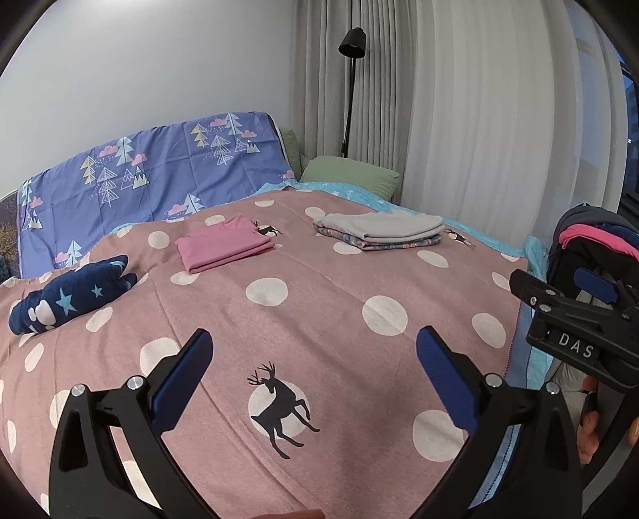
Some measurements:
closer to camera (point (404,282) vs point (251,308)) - point (251,308)
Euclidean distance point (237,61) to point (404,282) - 156.2 cm
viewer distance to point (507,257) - 55.0 cm
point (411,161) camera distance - 107.7 cm
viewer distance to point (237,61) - 108.2 cm
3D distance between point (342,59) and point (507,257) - 132.2 cm
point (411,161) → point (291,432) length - 119.7 cm
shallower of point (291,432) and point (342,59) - point (291,432)
